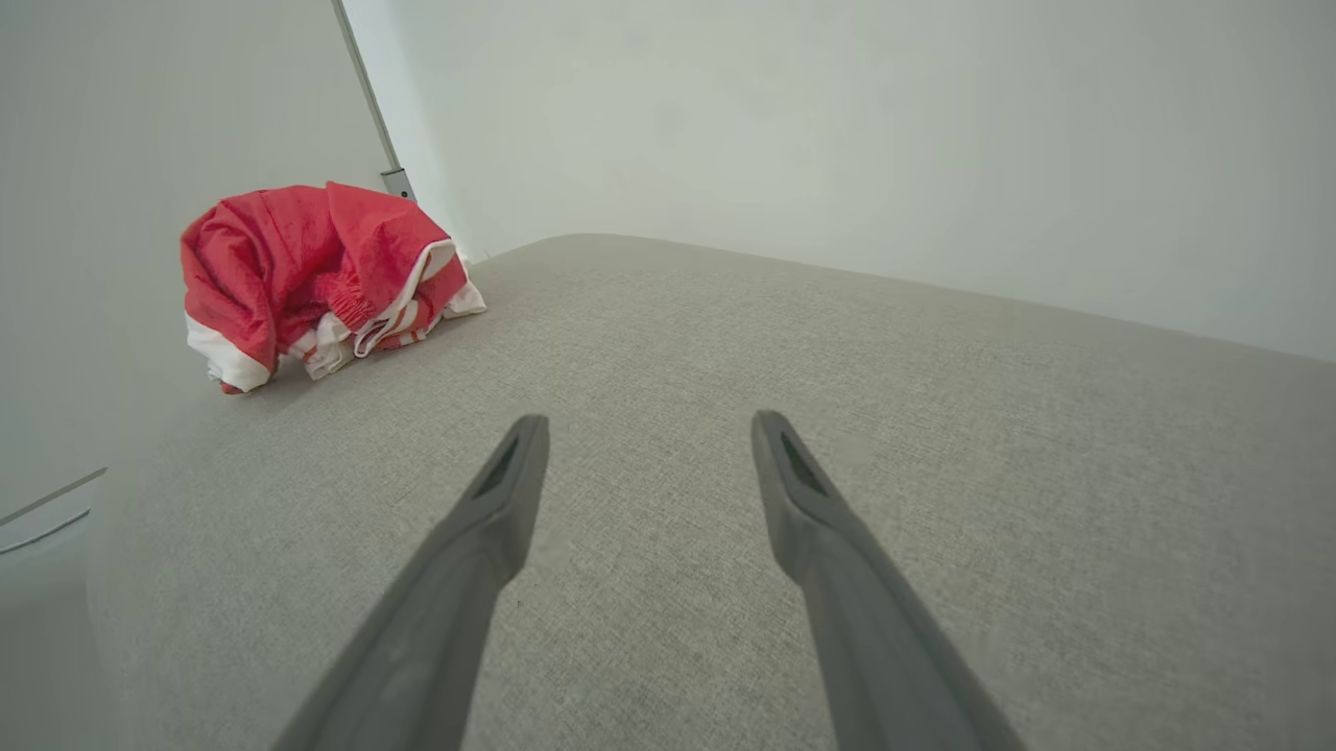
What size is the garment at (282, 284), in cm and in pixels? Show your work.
Actual span ≈ 16.9 cm
Opposite edges: (186, 321), (437, 226)
Span in pixels = √((437 − 186)² + (321 − 226)²) = 268 px
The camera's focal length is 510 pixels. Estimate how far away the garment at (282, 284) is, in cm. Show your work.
Depth = focal length × actual span / span in pixels = 510 × 16.9 / 268 = 32.2 cm
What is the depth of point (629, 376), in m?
0.284
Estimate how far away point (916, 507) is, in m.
0.188
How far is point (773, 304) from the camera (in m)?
0.343
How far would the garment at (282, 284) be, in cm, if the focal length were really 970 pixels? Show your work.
Depth = focal length × actual span / span in pixels = 970 × 16.9 / 268 = 61.2 cm
